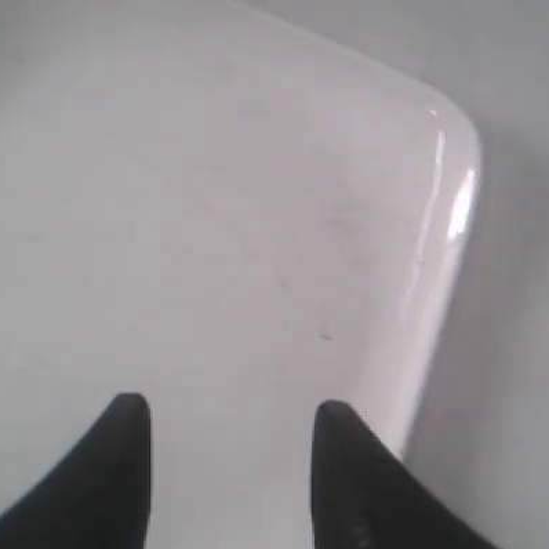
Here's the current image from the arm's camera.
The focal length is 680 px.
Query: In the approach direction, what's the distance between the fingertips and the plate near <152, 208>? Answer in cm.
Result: 18.2 cm
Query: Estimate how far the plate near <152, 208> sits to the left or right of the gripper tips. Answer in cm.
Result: 3.7 cm left
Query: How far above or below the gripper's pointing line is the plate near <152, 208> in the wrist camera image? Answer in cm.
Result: 0.9 cm up
